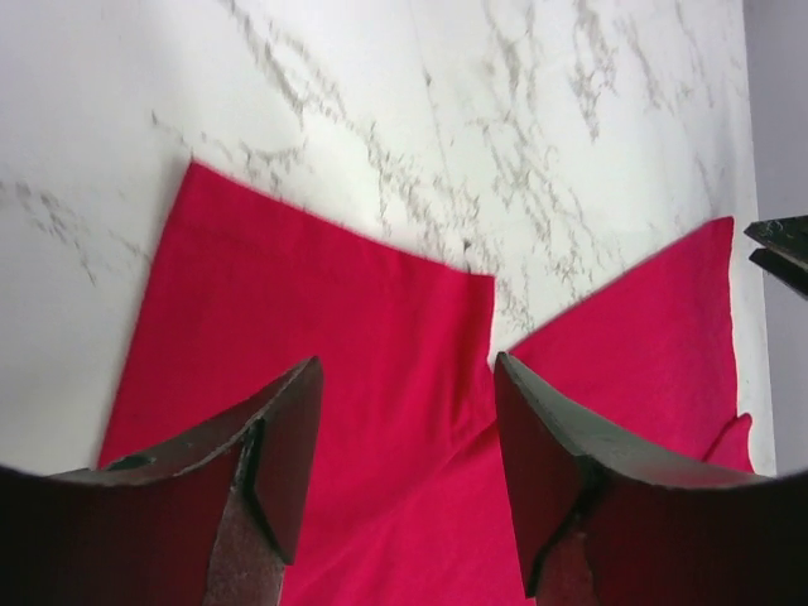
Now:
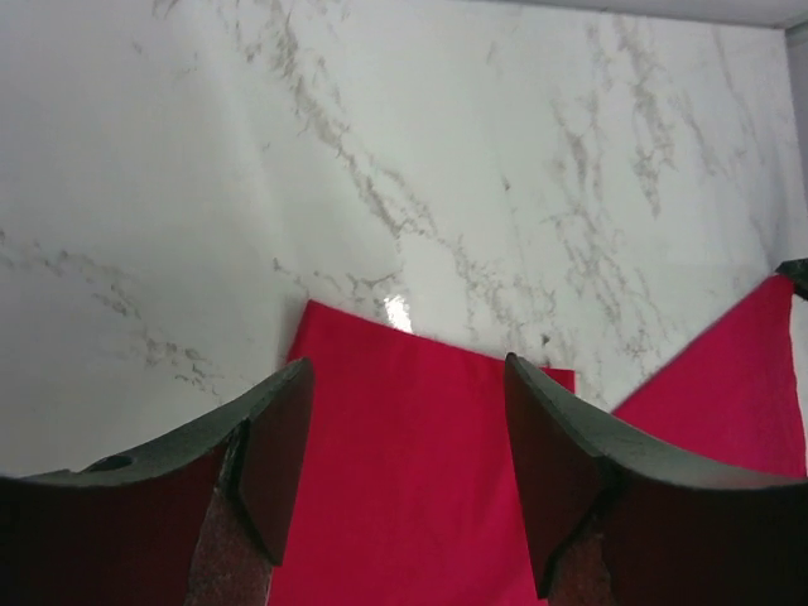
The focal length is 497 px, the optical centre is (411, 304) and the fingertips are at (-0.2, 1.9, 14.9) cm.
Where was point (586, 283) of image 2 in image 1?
[514, 195]
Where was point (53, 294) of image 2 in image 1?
out of view
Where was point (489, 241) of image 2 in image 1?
[406, 134]
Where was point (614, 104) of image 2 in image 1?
[553, 15]
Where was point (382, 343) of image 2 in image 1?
[281, 222]
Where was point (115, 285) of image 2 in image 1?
out of view
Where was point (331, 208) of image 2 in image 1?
[222, 70]
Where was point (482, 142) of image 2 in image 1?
[402, 29]
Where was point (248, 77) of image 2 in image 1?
out of view
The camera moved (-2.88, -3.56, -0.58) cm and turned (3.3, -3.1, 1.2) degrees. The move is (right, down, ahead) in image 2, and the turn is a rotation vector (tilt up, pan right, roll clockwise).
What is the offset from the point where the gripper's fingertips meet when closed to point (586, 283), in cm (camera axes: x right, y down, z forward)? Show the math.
Same point in image 1: (514, 195)
Lens distortion: small
With the camera's turn undone = (514, 195) rotated by (-3.3, 3.1, -1.2) degrees = (539, 221)
Disparity in y = 221 - 283 = -62 px
Pixels from centre = 221 - 304 = -83 px
Depth = (focal length × move down - pixels from centre × move ahead) / disparity = (497 × (-3.56) - (-83) × (-0.58)) / (-62) = (-1769.32 - 48.14) / (-62) = -1817.46 / (-62) = 29.3 cm
Right of the camera = (x - centre x) × depth / focal length = (586 - 411) × 29.3 / 497 = 10.3 cm
Down from the camera = (y - centre y) × depth / focal length = (283 - 304) × 29.3 / 497 = -1.2 cm
From the fingertips = (right, down, depth) - fingertips = (10.3, -1.2, 29.3) - (-0.2, 1.9, 14.9) = (10.5, -3.1, 14.4) cm
Would closing now pinch that exact spot? no
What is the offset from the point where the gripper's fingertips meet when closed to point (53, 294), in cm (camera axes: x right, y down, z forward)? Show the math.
Same point in image 1: out of view, so can't triangulate
Estimated depth ≈ 13.4 cm
Right of the camera ≈ -9.8 cm
Down from the camera ≈ -0.3 cm
From the fingertips = (right, down, depth) - fingertips = (-9.8, -0.3, 13.4) - (-0.2, 1.9, 14.9) = (-9.6, -2.2, -1.5) cm
Would closing now pinch that exact spot? no
